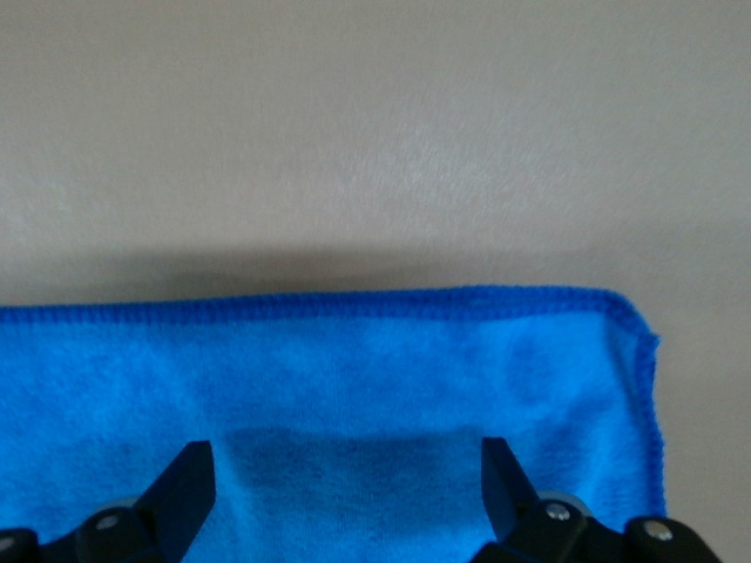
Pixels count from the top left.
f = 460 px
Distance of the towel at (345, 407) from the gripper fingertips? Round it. approx. 2 centimetres
